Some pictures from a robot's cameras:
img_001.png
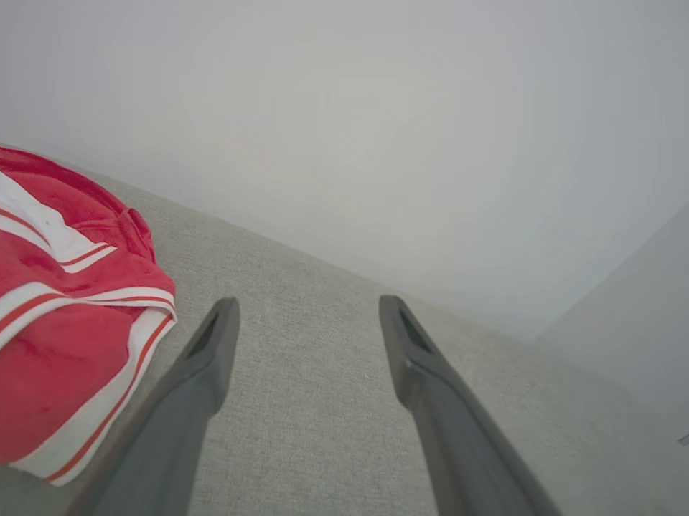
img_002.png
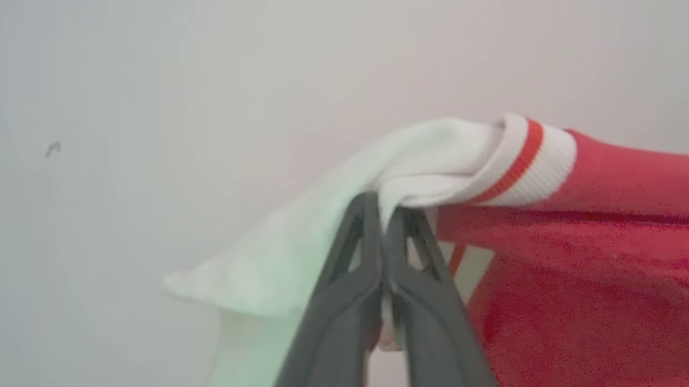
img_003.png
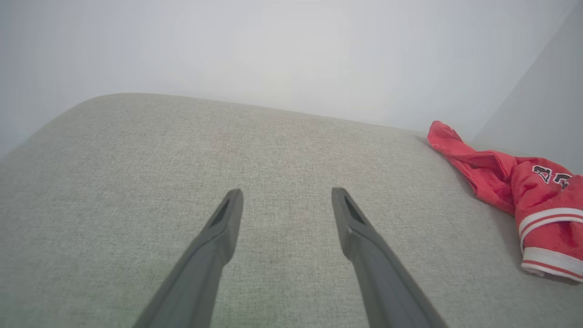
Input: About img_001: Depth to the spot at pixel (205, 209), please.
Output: about 21.3 inches
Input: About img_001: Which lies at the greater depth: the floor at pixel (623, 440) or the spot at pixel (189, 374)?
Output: the floor at pixel (623, 440)
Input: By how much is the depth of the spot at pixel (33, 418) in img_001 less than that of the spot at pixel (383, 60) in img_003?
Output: 16.6 inches
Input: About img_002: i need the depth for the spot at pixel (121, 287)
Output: about 11.6 inches
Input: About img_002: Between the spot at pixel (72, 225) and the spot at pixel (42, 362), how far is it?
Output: about 3.5 inches
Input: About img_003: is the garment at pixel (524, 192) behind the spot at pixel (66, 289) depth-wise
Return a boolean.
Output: true
